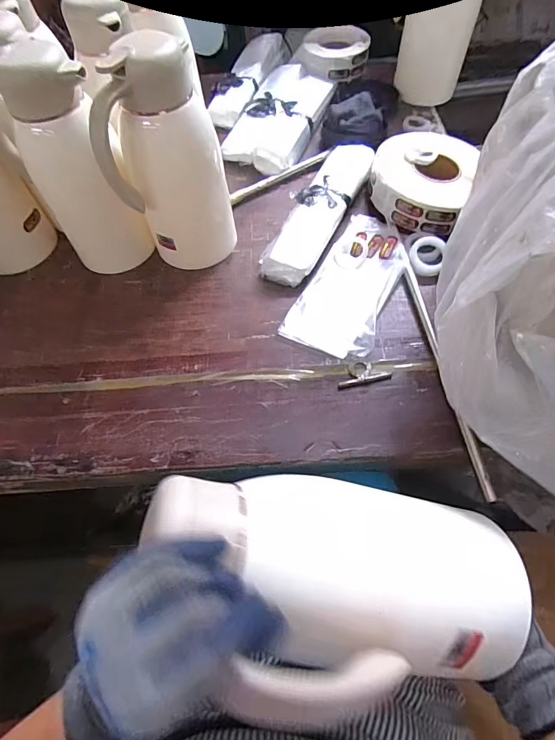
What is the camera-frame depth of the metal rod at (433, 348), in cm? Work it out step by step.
Opposite edges: (402, 252), (493, 503)
Real span across the line of sight ≈ 35.0 cm
Span in the image = √((493 − 402)² + (503 − 252)²) = 267 px
Focal length ≈ 420 px
Depth = focal length × real span ÷ span in the image = 420 × 35.0 ÷ 267 = 55.1 cm
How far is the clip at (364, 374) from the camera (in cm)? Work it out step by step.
Opposite edges: (337, 384), (392, 373)
Real span across the line of sight ≈ 7.4 cm
Span in the image = √((392 − 337)² + (384 − 373)²) = 56 px
Depth = focal length × real span ÷ span in the image = 420 × 7.4 ÷ 56 = 55.5 cm
